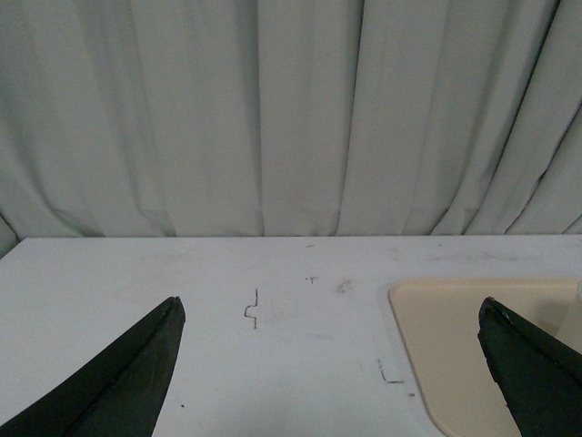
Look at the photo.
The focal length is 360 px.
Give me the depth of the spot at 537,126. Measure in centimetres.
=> Approximately 46.5 centimetres.
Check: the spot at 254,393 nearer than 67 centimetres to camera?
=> Yes.
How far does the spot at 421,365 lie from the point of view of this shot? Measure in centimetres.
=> Approximately 38.1 centimetres.
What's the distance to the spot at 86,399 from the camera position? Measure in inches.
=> Approximately 2.5 inches.
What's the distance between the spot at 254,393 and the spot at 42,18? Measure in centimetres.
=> Approximately 46.5 centimetres.
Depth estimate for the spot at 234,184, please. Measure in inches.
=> Approximately 20.8 inches.
